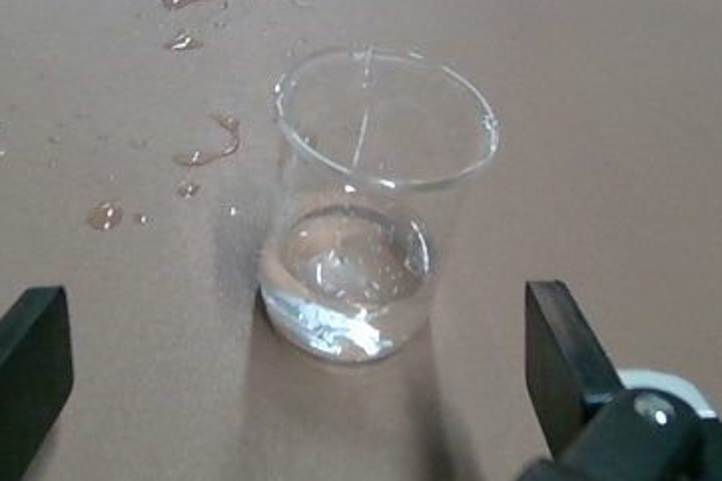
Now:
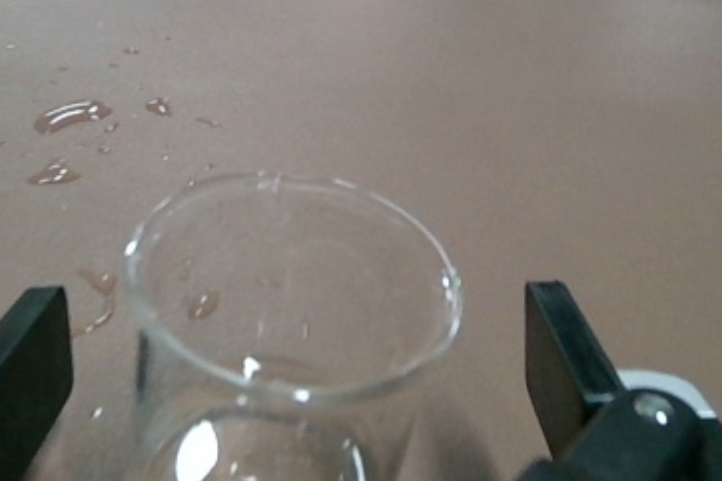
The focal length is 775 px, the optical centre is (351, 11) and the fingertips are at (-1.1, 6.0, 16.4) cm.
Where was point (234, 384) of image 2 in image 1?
[346, 175]
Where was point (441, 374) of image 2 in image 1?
[479, 195]
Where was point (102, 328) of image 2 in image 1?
[231, 156]
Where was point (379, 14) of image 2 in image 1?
out of view
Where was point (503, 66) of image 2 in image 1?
out of view
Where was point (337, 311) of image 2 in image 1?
[409, 148]
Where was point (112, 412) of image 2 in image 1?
[245, 210]
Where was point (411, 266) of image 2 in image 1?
[464, 116]
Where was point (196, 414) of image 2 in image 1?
[308, 210]
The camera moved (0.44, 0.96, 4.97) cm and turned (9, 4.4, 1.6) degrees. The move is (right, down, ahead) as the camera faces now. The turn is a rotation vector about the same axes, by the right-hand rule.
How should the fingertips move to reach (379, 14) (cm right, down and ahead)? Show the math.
Match in image 1: out of view, so can't triangulate
Depth by eye ≈ 39.3 cm
Right of the camera = (x - centre x) * depth / focal length = (379 - 351) * 39.3 / 775 = 1.4 cm
Down from the camera = (y - centre y) * depth / focal length = (14 - 11) * 39.3 / 775 = 0.2 cm
Offset = (right, down, depth) - fingertips = (1.4, 0.2, 39.3) - (-1.1, 6.0, 16.4) = (2.5, -5.8, 22.9) cm
Between the fingers? no
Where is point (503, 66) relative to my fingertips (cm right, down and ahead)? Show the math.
Match in image 1: out of view, so can't triangulate
Depth by eye ≈ 36.0 cm
Right of the camera = (x - centre x) * depth / focal length = (503 - 351) * 36.0 / 775 = 7.1 cm
Down from the camera = (y - centre y) * depth / focal length = (66 - 11) * 36.0 / 775 = 2.6 cm
Offset = (right, down, depth) - fingertips = (7.1, 2.6, 36.0) - (-1.1, 6.0, 16.4) = (8.2, -3.4, 19.6) cm
Between the fingers? no
